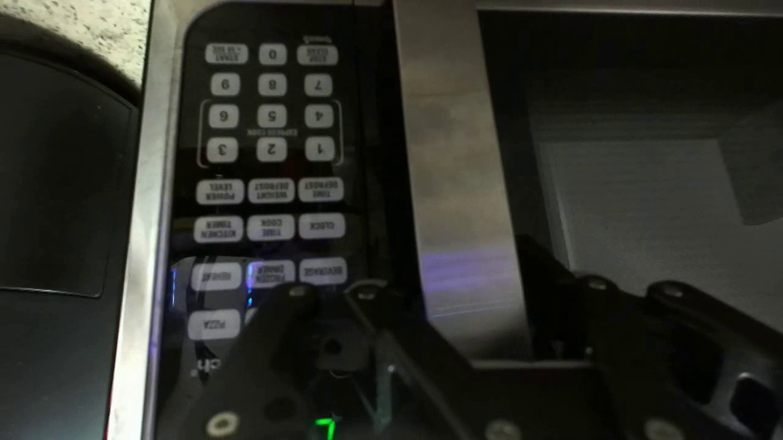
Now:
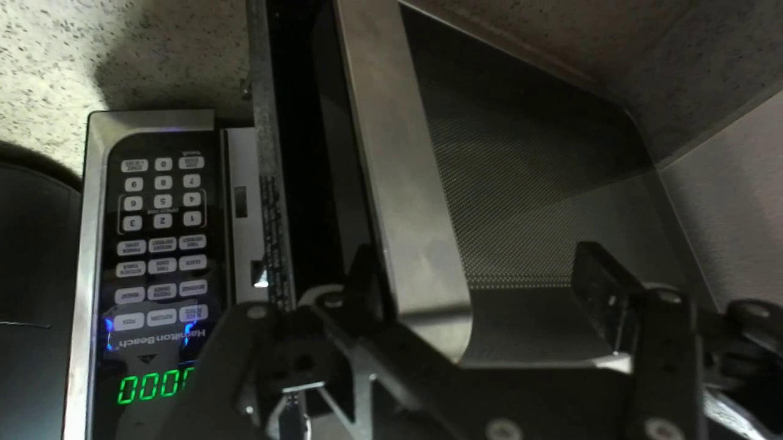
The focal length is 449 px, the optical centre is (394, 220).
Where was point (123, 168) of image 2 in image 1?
[209, 57]
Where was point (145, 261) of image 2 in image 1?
[243, 217]
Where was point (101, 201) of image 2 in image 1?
[172, 109]
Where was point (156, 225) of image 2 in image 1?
[262, 156]
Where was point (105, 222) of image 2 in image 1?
[178, 145]
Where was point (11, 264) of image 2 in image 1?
[47, 206]
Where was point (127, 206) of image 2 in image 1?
[214, 121]
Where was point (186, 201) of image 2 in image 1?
[309, 120]
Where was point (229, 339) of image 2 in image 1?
on the gripper
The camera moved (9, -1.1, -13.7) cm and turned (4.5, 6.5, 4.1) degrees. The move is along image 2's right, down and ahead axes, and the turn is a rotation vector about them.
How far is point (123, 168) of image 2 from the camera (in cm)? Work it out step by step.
Same point in image 1: (209, 57)
Lens distortion: small
With the camera's turn undone = (209, 57) rotated by (-4.5, -6.5, -4.1) degrees = (141, 104)
Disparity in y = 104 − 168 = -64 px
Pixels from centre = 104 − 220 = -116 px
Depth = (focal length × move down − pixels from centre × move ahead) / disparity = (449 × (-1.1) − (-116) × (-13.7)) / (-64) = (-493.9 − 1589.2) / (-64) = -2083.1 / (-64) = 32.5 cm
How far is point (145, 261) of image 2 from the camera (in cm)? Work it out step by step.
Same point in image 1: (243, 217)
Lens distortion: small
With the camera's turn undone = (243, 217) rotated by (-4.5, -6.5, -4.1) degrees = (185, 266)
Disparity in x = 185 − 145 = 40 px
Pixels from centre = 185 − 394 = -209 px
Depth = (focal length × move right − pixels from centre × move ahead) / disparity = (449 × 9 − (-209) × (-13.7)) / 40 = (4041 − 2863.3) / 40 = 1177.7 / 40 = 29.4 cm
